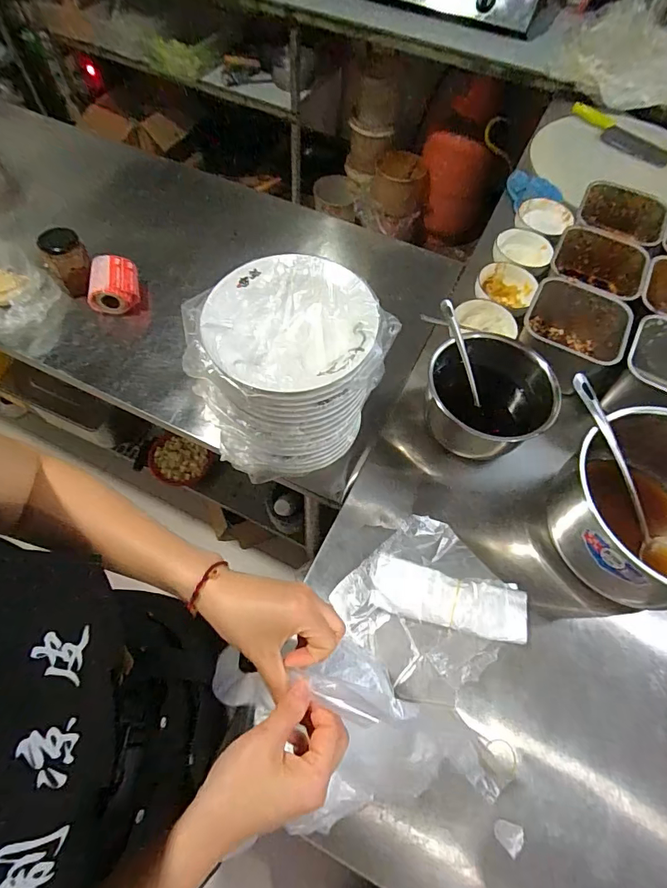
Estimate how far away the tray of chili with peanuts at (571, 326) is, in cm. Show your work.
Endpoints: (532, 301), (628, 337)
Real size ≈ 17.9 cm
Apparent size = √((628 − 532)² + (337 − 301)²) = 103 px
Focal length ≈ 440 px
Distance = focal length × real size ÷ apparent size = 440 × 17.9 ÷ 103 = 76.5 cm
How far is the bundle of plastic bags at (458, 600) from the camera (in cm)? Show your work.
Endpoints: (370, 579), (527, 619)
Real size ≈ 21.6 cm
Apparent size = √((527 − 370)² + (619 − 579)²) = 162 px
Distance = focal length × real size ÷ apparent size = 440 × 21.6 ÷ 162 = 58.7 cm
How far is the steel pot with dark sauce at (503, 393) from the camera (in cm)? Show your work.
Endpoints: (426, 397), (561, 397)
Real size ≈ 21.3 cm
Apparent size = 561 − 426 = 135 px
Distance = focal length × real size ÷ apparent size = 440 × 21.3 ÷ 135 = 69.4 cm
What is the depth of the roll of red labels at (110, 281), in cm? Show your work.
Endpoints: (113, 255), (113, 315)
Real size ≈ 11.0 cm
Apparent size = 315 − 255 = 60 px
Distance = focal length × real size ÷ apparent size = 440 × 11.0 ÷ 60 = 80.7 cm
